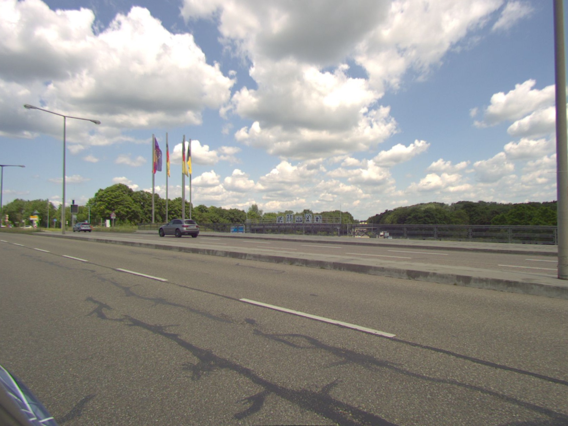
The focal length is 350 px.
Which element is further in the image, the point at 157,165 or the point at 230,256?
the point at 157,165

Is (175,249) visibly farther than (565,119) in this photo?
Yes

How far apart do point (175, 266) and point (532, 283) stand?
9.01 m

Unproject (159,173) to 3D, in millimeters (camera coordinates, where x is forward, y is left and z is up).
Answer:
(75799, 26158, 8188)

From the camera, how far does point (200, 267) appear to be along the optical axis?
1052cm

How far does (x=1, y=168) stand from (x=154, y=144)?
26.4 meters

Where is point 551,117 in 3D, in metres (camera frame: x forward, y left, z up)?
(6.27, -4.90, 1.70)

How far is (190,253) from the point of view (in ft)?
47.5

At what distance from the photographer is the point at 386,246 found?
848 inches

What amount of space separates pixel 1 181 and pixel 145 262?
5925cm

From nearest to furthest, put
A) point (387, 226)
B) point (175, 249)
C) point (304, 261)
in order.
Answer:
point (304, 261) → point (175, 249) → point (387, 226)

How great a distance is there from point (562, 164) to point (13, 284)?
11864 mm

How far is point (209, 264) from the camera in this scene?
11118 mm

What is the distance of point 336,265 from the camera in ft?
30.2

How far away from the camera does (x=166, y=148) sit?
246 feet

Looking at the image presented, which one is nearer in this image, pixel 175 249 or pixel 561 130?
pixel 561 130

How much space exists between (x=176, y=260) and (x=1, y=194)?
195 ft

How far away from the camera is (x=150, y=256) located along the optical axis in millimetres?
13888

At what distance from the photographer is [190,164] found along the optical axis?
263 feet

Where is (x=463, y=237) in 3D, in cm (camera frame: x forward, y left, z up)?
(2251, -1164, -154)

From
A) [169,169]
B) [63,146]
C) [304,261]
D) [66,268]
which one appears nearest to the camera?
[304,261]

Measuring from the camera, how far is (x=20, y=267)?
462 inches

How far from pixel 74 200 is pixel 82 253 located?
67964 mm
